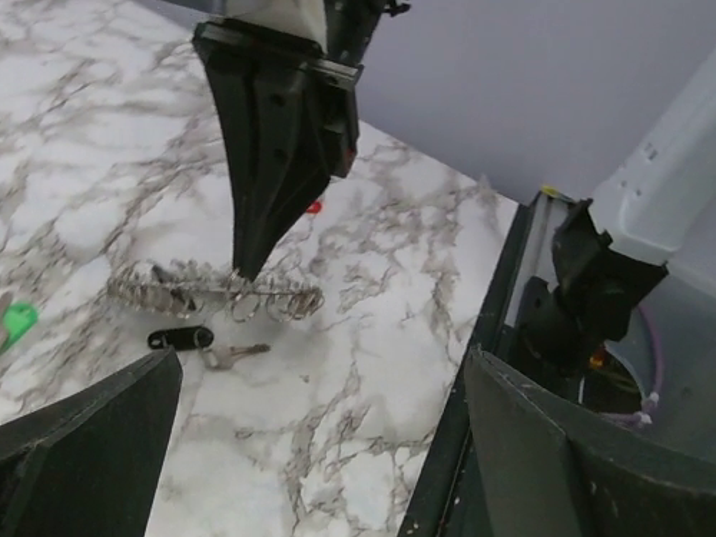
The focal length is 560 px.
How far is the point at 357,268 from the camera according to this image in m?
0.539

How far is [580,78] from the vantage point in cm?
68.4

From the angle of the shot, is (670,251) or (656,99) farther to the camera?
(656,99)

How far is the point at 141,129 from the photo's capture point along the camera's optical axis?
583 millimetres

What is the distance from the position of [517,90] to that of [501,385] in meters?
0.668

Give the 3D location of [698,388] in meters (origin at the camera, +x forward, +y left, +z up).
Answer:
(0.576, -0.351, -0.124)

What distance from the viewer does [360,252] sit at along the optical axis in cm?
55.7

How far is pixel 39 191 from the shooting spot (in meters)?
0.475

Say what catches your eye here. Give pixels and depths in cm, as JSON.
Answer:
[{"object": "black rail", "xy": [427, 530], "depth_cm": 37.5}]

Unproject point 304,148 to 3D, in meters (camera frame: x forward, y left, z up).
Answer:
(0.300, 0.029, 0.063)

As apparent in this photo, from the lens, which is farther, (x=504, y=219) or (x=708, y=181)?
(x=504, y=219)

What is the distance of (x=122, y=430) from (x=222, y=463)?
0.269 meters

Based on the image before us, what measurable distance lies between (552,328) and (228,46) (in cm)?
36.9

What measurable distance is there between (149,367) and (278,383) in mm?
295

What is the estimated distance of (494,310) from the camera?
0.565 meters

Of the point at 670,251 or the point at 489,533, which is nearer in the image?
the point at 489,533

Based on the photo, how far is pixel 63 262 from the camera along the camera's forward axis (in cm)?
43.0

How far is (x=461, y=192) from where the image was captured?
70.6cm
